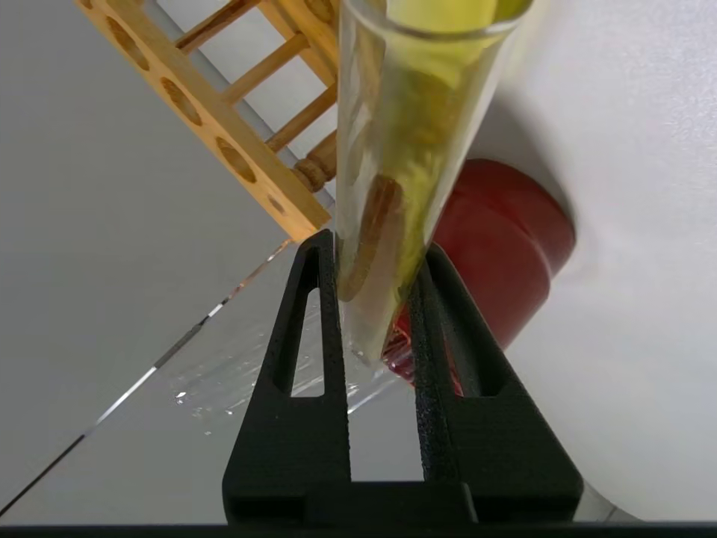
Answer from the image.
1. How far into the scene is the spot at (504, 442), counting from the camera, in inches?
2.9 in
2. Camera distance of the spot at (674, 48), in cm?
13.1 cm
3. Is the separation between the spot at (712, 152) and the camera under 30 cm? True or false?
true
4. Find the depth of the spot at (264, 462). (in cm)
7.1 cm
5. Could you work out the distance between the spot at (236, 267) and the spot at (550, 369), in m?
0.248 m
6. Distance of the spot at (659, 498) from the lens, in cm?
37.5 cm
